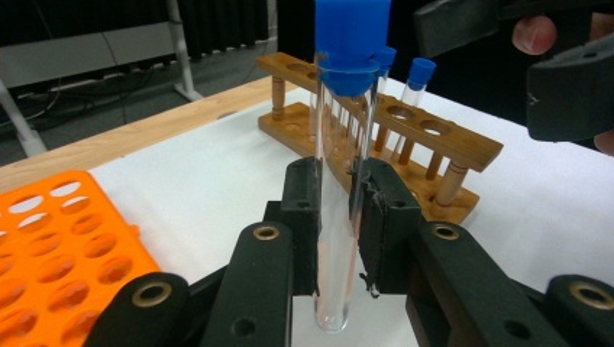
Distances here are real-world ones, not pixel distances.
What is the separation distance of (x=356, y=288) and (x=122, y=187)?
0.744 feet

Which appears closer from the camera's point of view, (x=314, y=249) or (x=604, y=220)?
(x=314, y=249)

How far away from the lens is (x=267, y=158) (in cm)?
33.5

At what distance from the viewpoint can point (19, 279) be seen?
163mm

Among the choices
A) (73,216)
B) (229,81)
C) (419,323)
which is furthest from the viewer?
(229,81)

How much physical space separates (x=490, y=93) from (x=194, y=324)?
85.8 cm

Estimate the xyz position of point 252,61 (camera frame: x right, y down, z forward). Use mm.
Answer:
(-392, -814, 2264)

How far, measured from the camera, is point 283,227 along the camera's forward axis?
2.90 inches

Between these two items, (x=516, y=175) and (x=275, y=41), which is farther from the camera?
(x=275, y=41)

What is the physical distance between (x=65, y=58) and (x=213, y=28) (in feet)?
3.520

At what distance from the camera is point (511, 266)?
0.797 feet

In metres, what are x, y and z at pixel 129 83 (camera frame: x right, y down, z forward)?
(-1.067, -0.547, 1.878)

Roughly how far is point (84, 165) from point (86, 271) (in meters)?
0.223

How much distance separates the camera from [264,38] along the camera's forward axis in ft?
8.359

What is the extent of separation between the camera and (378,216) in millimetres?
79

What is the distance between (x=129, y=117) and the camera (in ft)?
5.218

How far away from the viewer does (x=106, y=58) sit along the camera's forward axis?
4.749ft
